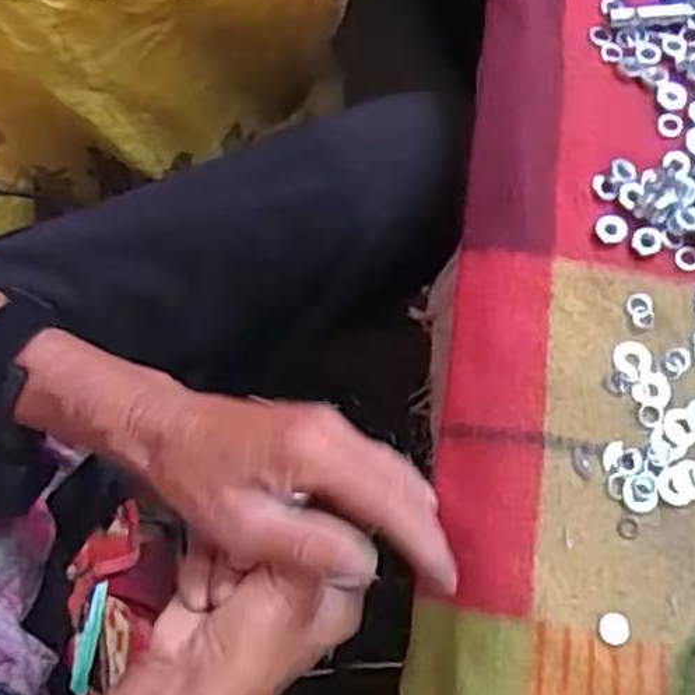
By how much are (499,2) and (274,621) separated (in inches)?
13.56

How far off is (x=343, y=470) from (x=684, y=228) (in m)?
0.215

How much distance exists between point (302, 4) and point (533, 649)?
16.78 inches

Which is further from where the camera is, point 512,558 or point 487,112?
point 487,112

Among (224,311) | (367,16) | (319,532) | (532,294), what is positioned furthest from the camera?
(367,16)

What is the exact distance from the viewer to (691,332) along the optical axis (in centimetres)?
42.8

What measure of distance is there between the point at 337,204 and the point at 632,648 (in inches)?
10.45

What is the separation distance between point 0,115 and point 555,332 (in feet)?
1.343

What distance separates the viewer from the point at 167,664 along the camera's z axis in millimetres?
355

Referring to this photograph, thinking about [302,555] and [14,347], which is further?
[14,347]

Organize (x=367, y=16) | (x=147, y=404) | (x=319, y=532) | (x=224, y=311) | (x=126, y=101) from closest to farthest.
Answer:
(x=319, y=532)
(x=147, y=404)
(x=224, y=311)
(x=126, y=101)
(x=367, y=16)

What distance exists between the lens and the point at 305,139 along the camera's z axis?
0.526 metres

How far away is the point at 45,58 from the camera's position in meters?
0.550

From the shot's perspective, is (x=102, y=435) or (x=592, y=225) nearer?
(x=102, y=435)

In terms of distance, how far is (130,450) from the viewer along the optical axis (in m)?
0.378

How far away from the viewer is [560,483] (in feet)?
1.332

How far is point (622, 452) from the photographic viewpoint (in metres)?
0.409

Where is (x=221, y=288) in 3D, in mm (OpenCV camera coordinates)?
(-71, -33, 504)

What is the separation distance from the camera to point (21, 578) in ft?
1.460

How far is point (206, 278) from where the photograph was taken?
504mm

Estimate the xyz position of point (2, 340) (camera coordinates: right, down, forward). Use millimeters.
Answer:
(-150, -3, 389)

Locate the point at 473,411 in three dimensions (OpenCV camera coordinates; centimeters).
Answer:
(6.1, 3.1, 43.7)

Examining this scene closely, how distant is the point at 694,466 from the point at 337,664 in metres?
0.436
